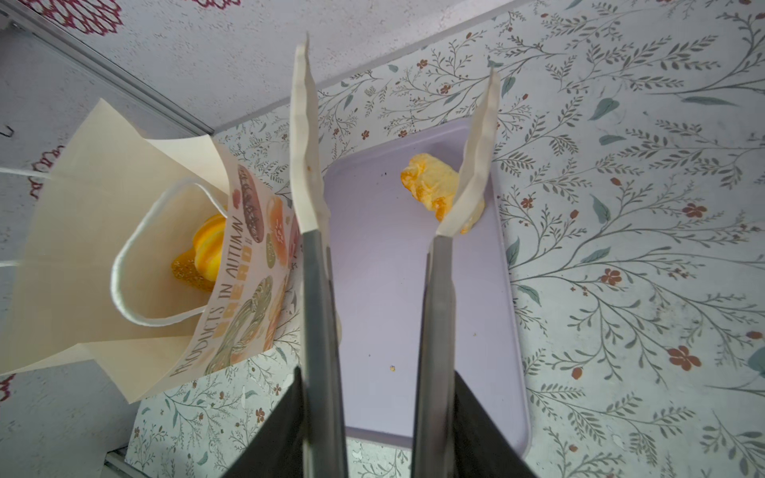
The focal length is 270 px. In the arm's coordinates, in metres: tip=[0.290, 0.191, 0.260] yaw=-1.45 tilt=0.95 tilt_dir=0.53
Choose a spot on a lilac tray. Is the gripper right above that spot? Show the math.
Lilac tray: pixel (383, 226)
Going straight down, the gripper lands at: (377, 384)
Error right in the picture ≈ -0.118 m (as if seen from straight overhead; perspective puts the point's pixel right of the landing spot)
Error up in the picture ≈ 0.165 m
Picture right, in the arm's axes = (cos(yaw), sin(yaw)) = (cos(-1.45), sin(-1.45)) = (0.121, -0.993)
Picture up, in the arm's axes = (-sin(yaw), cos(yaw)) = (0.993, 0.121)
Move = error right × picture right + error up × picture up = -0.118 × (0.121, -0.993) + 0.165 × (0.993, 0.121) = (0.150, 0.137) m
Target = tip + move = (0.290, 0.191) + (0.150, 0.137) = (0.440, 0.328) m
Distance to move = √(0.150² + 0.137²) = 0.203 m
Lined up (within 0.02 m)? 0.203 ≥ 0.02, so no
